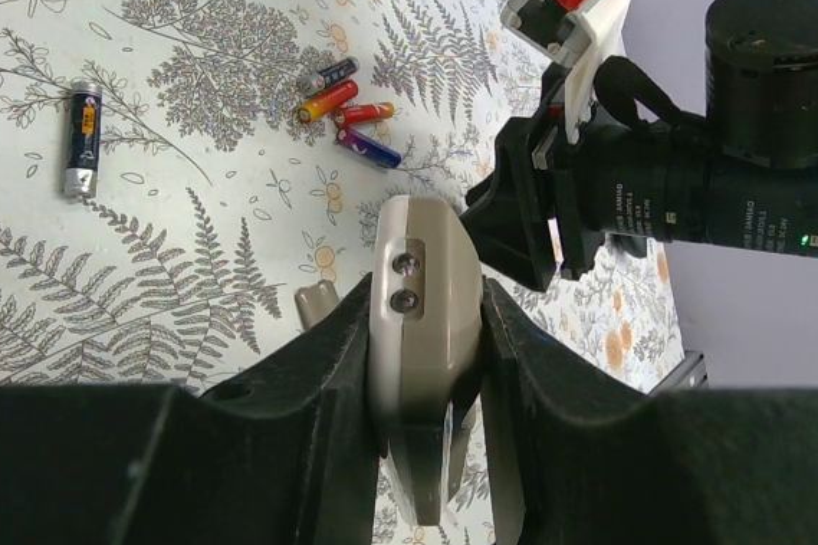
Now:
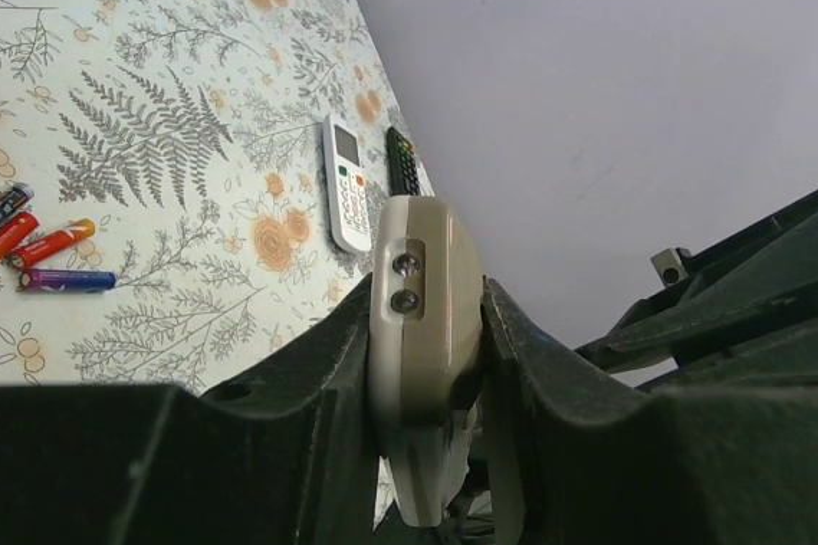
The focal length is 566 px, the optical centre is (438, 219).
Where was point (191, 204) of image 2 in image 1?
[459, 123]
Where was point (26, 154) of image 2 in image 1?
[356, 38]
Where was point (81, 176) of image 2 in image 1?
[388, 69]
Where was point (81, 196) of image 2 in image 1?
[385, 85]
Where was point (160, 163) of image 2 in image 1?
[442, 79]
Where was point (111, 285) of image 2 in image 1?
[395, 165]
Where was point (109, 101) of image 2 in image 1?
[416, 16]
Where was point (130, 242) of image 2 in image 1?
[411, 136]
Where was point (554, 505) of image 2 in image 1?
on the gripper
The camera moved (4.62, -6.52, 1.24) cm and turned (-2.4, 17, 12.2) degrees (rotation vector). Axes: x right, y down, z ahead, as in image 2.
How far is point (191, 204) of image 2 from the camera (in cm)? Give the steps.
In image 1: (459, 123)
Lens distortion: small
With the camera's turn undone = (459, 123) rotated by (2.4, -17, -12.2) degrees = (264, 110)
Disparity in y = 110 - 204 = -94 px
Pixels from centre = 110 - 219 = -109 px
Depth = (focal length × move down - pixels from centre × move ahead) / disparity = (566 × (-6.52) - (-109) × 1.24) / (-94) = (-3690.32 - (-135.16)) / (-94) = -3555.16 / (-94) = 37.8 cm
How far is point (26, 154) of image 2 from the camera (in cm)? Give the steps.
In image 1: (356, 38)
Lens distortion: small
With the camera's turn undone = (356, 38) rotated by (2.4, -17, -12.2) degrees = (124, 34)
Disparity in y = 34 - 154 = -120 px
Pixels from centre = 34 - 219 = -185 px
Depth = (focal length × move down - pixels from centre × move ahead) / disparity = (566 × (-6.52) - (-185) × 1.24) / (-120) = (-3690.32 - (-229.4)) / (-120) = -3460.92 / (-120) = 28.8 cm
